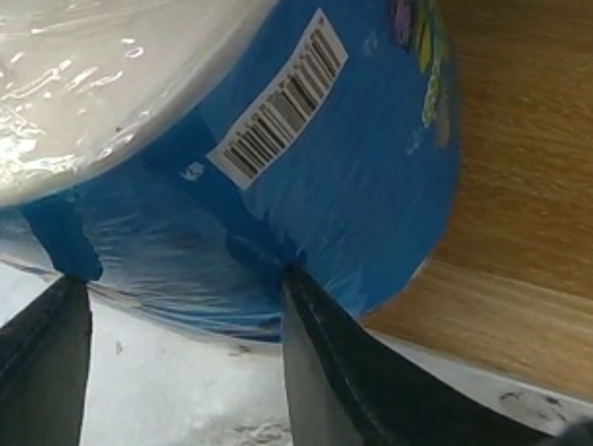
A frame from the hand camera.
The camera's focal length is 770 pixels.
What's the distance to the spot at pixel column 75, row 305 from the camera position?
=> Approximately 0.13 meters.
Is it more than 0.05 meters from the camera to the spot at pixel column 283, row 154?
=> Yes
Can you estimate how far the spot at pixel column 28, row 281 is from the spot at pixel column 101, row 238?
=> Best guess: 0.14 meters.
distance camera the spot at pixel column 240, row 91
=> It's 0.10 meters away.
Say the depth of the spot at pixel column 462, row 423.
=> 0.08 meters, roughly.
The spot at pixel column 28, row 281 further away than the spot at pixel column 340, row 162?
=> Yes
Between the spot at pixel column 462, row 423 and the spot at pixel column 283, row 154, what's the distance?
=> The distance is about 0.05 meters.
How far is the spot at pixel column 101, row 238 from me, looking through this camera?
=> It's roughly 0.11 meters from the lens.
